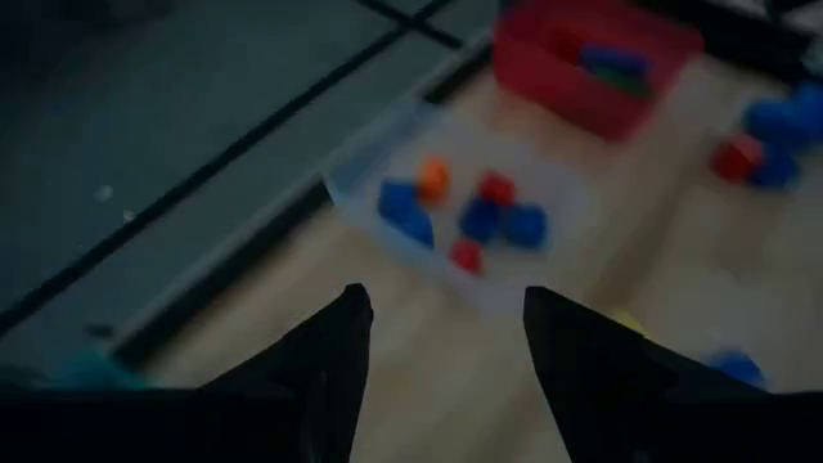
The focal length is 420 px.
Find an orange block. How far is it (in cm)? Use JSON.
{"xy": [435, 169], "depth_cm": 38.8}
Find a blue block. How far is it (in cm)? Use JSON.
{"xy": [479, 224], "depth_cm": 36.7}
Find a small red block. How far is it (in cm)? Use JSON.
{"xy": [738, 156], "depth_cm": 38.2}
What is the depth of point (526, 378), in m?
0.321
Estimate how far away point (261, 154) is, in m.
1.591
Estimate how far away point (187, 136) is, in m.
1.671
